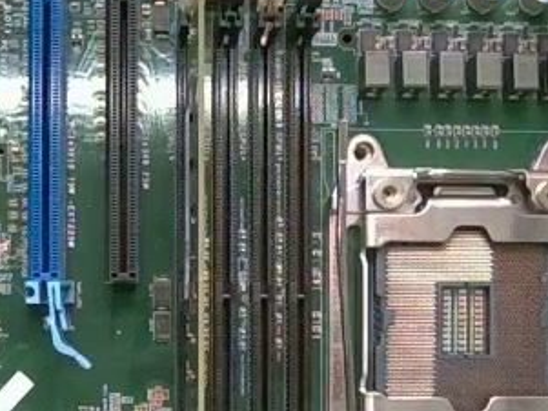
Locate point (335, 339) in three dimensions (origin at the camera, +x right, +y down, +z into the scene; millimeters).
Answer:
(17, 37, 202)

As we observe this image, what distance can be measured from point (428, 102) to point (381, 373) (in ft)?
0.256

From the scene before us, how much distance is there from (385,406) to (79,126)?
0.115 m

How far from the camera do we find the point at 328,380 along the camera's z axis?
200 millimetres

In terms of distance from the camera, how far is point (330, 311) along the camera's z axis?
0.666 feet

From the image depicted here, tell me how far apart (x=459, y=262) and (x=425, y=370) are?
3.2 centimetres

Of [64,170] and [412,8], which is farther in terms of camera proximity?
[412,8]

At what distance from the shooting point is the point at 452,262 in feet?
0.687

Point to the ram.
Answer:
(204, 250)

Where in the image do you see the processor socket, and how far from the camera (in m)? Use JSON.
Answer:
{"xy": [461, 317], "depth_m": 0.208}

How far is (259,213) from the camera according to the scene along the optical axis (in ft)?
0.663

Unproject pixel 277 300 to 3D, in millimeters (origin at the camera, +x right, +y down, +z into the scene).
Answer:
(1, 27, 200)

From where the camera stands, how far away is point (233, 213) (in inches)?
7.89

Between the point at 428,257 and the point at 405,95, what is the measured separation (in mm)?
46

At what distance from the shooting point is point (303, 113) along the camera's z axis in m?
0.208

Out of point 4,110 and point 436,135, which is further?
point 436,135

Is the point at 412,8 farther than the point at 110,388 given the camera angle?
Yes

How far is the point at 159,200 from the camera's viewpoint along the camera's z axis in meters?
0.200

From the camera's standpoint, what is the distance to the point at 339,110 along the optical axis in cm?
21.2
